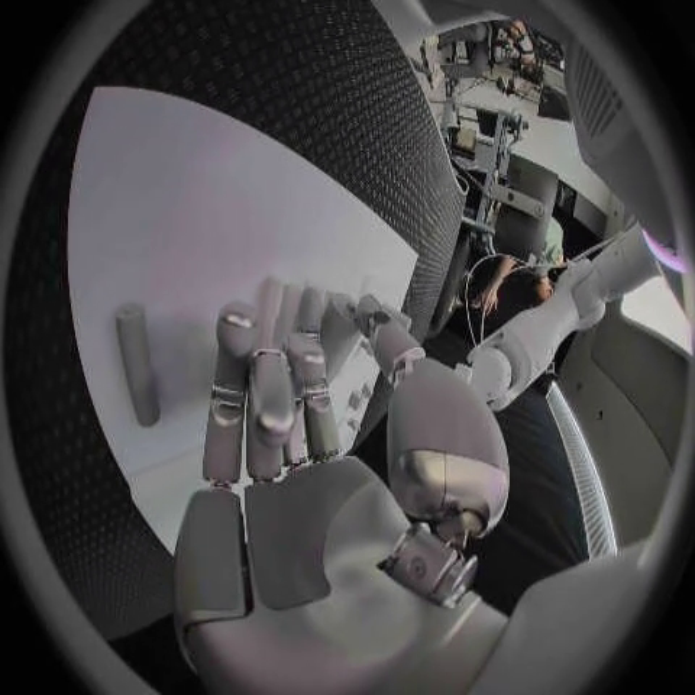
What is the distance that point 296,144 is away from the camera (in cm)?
9.1

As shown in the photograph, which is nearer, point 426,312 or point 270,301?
point 270,301

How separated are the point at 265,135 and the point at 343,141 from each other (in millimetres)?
64

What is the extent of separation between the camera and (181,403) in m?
0.094

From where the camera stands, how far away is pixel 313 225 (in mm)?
124

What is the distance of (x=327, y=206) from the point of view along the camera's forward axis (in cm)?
12.6

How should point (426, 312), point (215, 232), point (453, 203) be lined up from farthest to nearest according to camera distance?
point (426, 312) → point (453, 203) → point (215, 232)

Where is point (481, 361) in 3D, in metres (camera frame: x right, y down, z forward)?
(0.256, 0.022, 0.302)

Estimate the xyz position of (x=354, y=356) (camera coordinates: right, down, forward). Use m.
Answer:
(0.016, 0.011, 0.247)

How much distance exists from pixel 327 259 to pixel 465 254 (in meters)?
1.405

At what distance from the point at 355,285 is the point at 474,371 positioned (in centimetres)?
27.2

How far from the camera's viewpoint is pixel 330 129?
4.00 inches

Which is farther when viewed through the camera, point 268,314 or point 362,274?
point 362,274

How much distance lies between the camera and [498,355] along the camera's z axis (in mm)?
279

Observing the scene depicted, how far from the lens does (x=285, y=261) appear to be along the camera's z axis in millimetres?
119

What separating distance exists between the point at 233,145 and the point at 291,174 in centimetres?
3.8

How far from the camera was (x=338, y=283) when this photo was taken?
16.7 cm

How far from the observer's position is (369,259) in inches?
7.51

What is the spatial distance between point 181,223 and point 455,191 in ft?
1.652

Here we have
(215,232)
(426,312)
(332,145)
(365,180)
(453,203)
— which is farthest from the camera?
(426,312)

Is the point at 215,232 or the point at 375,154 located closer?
the point at 215,232

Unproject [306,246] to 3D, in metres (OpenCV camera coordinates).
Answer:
(-0.024, -0.055, 0.127)

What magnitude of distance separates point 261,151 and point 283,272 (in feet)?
0.202
